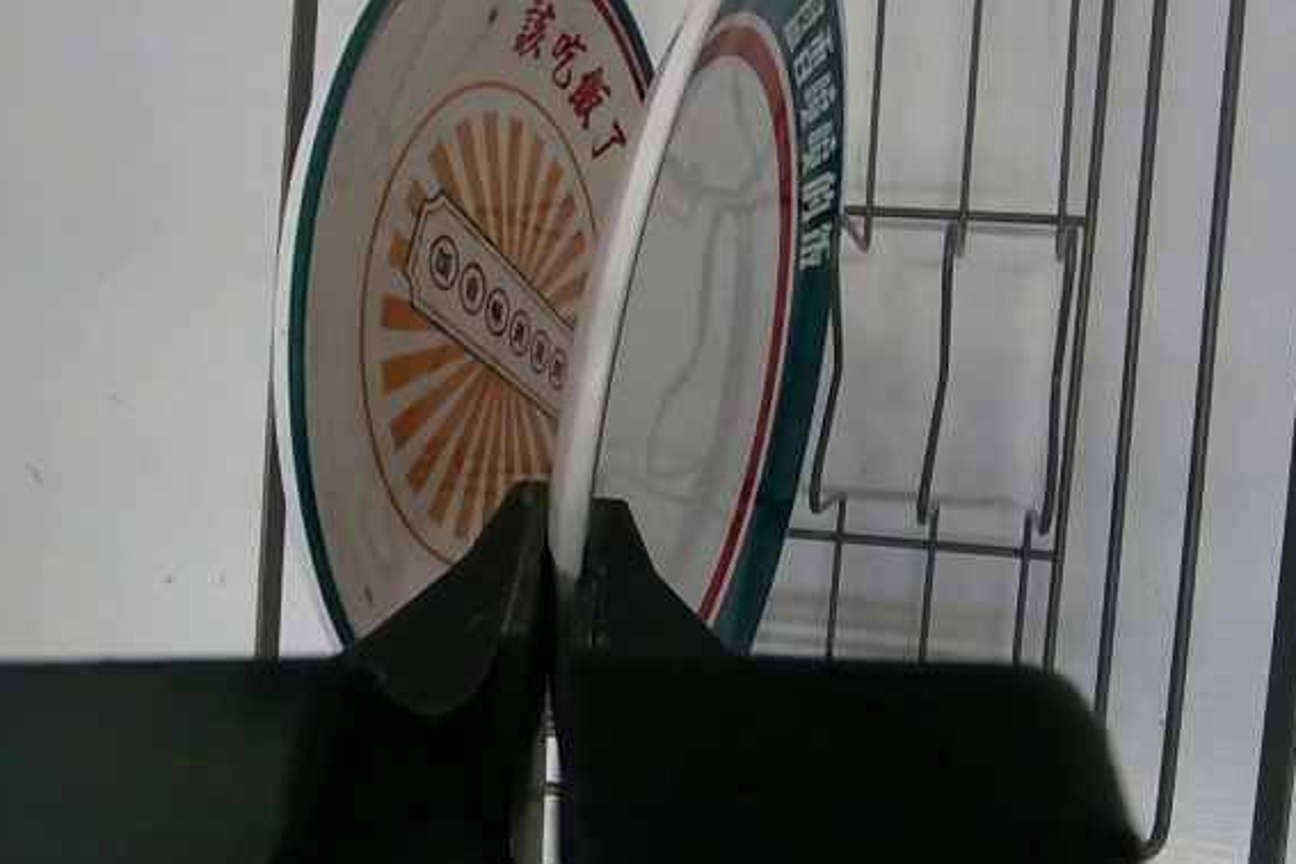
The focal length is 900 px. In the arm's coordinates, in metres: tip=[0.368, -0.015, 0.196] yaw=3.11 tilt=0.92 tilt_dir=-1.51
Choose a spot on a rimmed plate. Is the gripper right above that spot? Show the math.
Rimmed plate: pixel (469, 126)
Where the gripper would land: (654, 468)
Gap right in the picture ≈ -0.035 m
Gap up in the picture ≈ 0.084 m
Picture right, in the arm's axes = (cos(yaw), sin(yaw)) = (cos(3.11), sin(3.11)) = (-1.000, 0.032)
Picture up, in the arm's axes = (-sin(yaw), cos(yaw)) = (-0.032, -1.000)
Move = gap right × picture right + gap up × picture up = -0.035 × (-1.000, 0.032) + 0.084 × (-0.032, -1.000) = (0.032, -0.085) m
Target = tip + move = (0.368, -0.015) + (0.032, -0.085) = (0.400, -0.100) m
Distance to move = √(0.032² + (-0.085)²) = 0.091 m
Lined up (within 0.02 m)? 0.091 ≥ 0.02, so no
